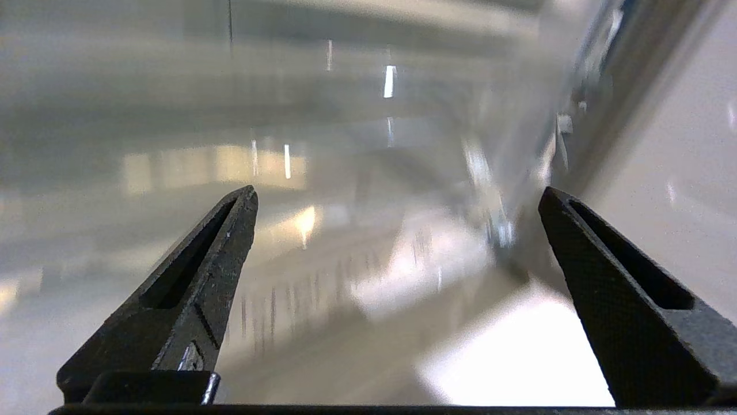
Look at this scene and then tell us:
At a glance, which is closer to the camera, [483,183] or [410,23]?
[410,23]

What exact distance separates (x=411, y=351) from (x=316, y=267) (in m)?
0.097

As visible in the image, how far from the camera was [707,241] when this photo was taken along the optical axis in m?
0.216

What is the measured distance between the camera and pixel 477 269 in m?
0.373

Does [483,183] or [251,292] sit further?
[483,183]

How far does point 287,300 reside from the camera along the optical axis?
0.825 feet

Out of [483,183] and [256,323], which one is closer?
[256,323]

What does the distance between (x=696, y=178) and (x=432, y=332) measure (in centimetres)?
20.1

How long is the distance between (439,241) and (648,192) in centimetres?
16.0

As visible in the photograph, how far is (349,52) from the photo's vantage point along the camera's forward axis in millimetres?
192

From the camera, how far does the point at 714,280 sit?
21.8 cm

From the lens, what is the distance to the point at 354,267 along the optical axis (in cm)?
28.2

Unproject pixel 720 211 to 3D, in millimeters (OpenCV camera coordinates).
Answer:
(202, 4, 209)

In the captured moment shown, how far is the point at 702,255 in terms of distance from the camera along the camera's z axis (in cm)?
22.0

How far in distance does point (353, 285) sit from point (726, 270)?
0.767 feet

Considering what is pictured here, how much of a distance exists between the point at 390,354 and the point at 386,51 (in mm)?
203

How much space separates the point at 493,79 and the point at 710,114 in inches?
5.01

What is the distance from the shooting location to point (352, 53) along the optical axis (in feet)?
0.635

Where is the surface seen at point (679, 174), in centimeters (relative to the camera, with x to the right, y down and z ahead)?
(18.7, -1.8, 22.0)

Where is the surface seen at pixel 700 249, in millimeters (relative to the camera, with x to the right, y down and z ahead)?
(199, 27, 219)

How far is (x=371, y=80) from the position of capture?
210 millimetres
